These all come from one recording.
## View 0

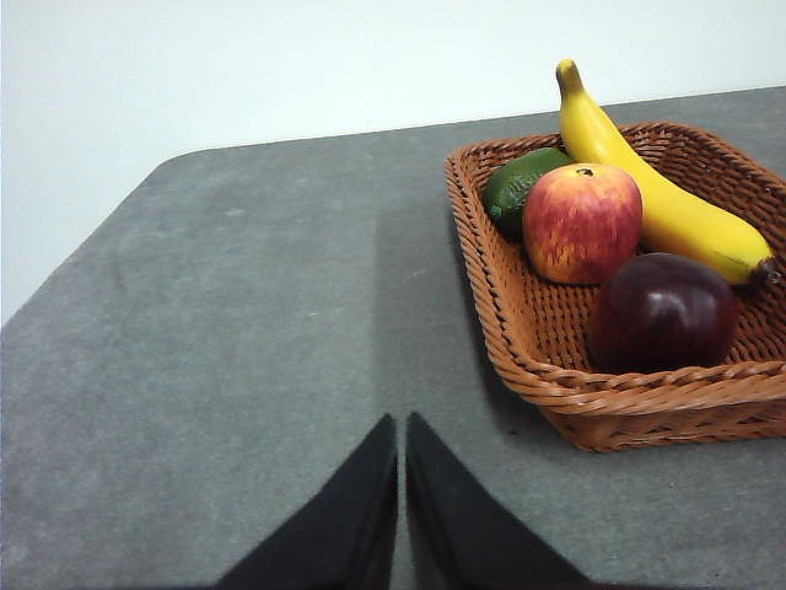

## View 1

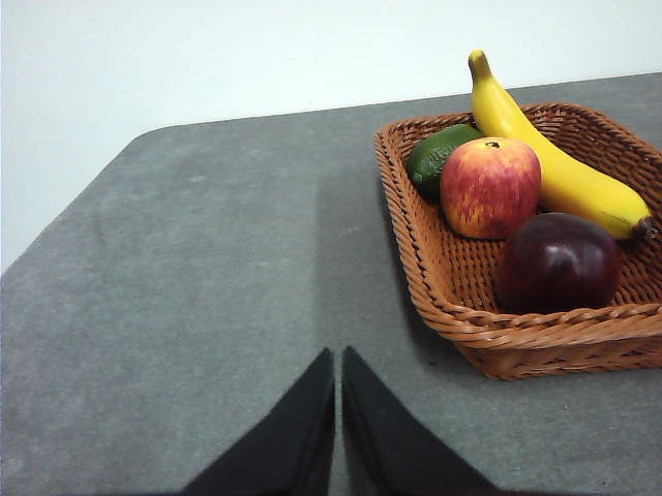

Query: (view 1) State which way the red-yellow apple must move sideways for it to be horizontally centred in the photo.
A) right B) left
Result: B
